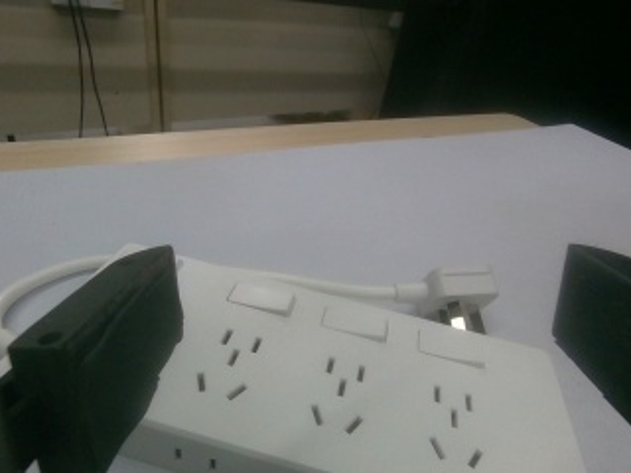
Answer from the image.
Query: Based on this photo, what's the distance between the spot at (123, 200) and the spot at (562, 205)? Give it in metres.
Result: As the crow flies, the spot at (123, 200) to the spot at (562, 205) is 0.370 metres.
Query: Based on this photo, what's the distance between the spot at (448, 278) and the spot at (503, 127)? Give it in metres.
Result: As the crow flies, the spot at (448, 278) to the spot at (503, 127) is 0.485 metres.
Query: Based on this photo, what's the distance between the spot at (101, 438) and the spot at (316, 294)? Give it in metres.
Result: As the crow flies, the spot at (101, 438) to the spot at (316, 294) is 0.146 metres.
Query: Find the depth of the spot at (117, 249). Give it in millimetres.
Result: The spot at (117, 249) sits 251 millimetres from the camera.
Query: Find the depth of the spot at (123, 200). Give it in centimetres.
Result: Relative to the camera, the spot at (123, 200) sits at a depth of 29.2 centimetres.
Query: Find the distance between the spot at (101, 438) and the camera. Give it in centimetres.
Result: Looking through the camera, the spot at (101, 438) is about 6.6 centimetres away.
